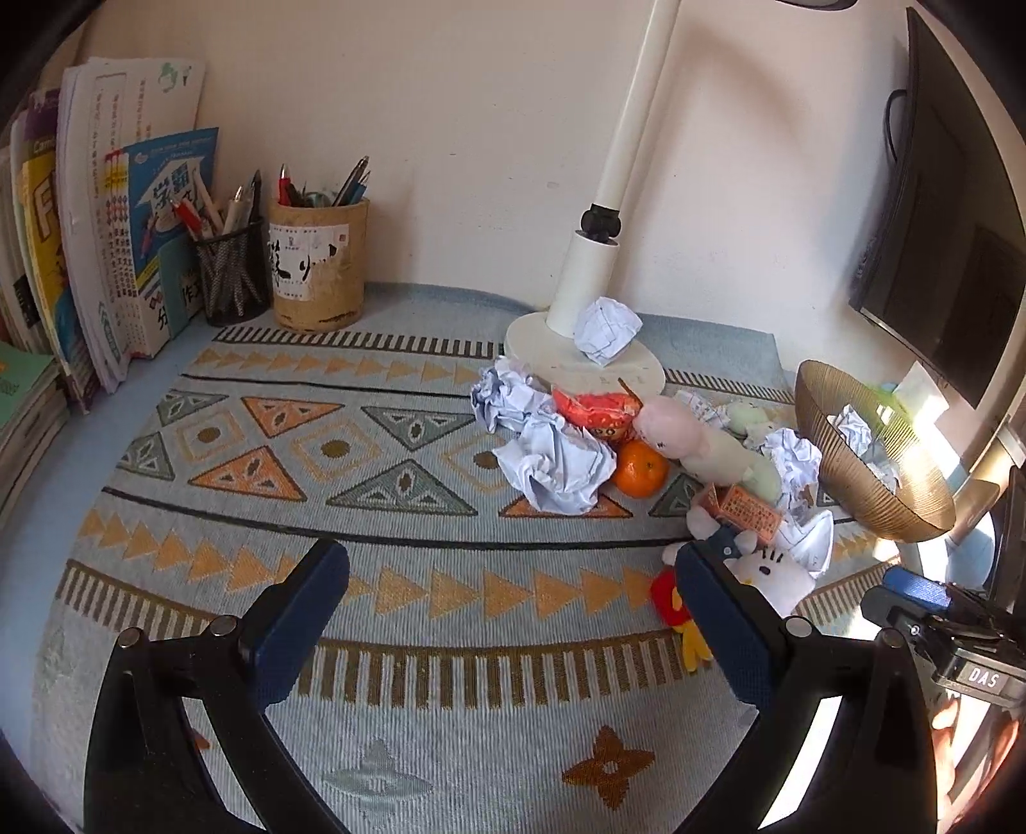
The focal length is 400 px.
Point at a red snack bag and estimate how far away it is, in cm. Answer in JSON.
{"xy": [594, 408], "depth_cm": 21.7}
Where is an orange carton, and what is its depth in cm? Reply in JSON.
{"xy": [744, 510], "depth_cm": 19.0}
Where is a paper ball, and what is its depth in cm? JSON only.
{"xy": [606, 331], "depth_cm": 31.6}
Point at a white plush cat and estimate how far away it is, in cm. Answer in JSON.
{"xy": [773, 571], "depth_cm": 16.5}
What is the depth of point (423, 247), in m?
0.382
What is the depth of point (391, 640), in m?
0.157
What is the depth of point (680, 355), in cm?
43.8
